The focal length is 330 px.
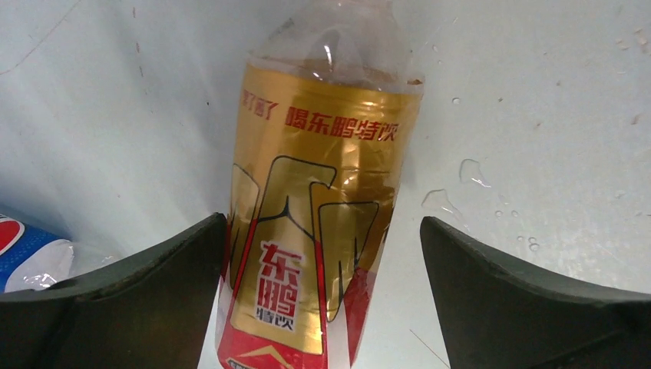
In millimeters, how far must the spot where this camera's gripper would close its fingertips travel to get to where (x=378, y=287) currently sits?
66

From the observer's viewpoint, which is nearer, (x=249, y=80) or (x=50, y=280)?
(x=249, y=80)

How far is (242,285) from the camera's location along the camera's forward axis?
0.12 meters

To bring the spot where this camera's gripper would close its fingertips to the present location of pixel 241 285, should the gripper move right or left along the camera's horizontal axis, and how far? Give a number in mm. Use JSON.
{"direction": "left", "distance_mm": 29}

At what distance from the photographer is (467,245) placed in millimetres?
107

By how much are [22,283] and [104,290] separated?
0.540ft

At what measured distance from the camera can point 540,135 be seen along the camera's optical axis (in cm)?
14.2

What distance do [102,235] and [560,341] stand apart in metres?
0.24

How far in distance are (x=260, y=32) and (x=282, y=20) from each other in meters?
0.01

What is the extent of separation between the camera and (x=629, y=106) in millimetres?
132

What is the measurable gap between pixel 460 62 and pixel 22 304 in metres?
0.15

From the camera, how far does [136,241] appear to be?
21.1cm

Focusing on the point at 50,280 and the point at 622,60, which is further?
the point at 50,280

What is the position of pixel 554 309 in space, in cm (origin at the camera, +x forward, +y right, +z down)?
(6.2, 4.3, 2.4)

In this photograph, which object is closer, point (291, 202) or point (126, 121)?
point (291, 202)

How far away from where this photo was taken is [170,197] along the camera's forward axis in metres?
0.19

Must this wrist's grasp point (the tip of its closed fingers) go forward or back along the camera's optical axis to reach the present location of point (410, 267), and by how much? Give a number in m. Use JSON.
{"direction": "forward", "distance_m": 0.032}

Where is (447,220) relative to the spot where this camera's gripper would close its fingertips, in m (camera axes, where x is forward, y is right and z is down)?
(0.016, 0.063, 0.000)

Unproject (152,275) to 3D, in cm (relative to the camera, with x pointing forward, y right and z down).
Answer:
(8.9, -4.7, 2.4)

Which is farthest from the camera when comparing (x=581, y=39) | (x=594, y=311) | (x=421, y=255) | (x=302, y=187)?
(x=421, y=255)

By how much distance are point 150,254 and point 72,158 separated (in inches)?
5.56

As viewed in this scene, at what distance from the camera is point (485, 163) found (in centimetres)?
15.1

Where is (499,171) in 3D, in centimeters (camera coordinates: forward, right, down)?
(15.1, 7.9, -0.6)

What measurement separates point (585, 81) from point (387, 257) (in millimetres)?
119

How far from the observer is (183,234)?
0.12 meters

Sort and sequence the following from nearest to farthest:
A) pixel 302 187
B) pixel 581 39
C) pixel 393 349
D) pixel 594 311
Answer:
pixel 594 311 → pixel 302 187 → pixel 581 39 → pixel 393 349

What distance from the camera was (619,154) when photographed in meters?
0.14
